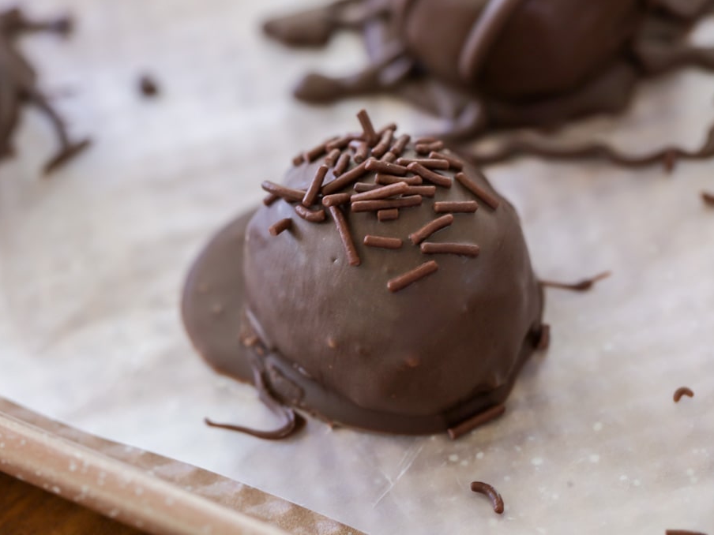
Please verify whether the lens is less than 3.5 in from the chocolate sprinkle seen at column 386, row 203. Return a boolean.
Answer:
false
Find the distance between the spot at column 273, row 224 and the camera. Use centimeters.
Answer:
16 cm
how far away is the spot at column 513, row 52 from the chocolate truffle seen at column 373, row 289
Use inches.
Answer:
2 in
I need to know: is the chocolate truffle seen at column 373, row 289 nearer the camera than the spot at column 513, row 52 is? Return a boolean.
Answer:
true
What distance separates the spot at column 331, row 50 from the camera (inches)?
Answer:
9 in
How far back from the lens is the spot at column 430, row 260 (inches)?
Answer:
6 in
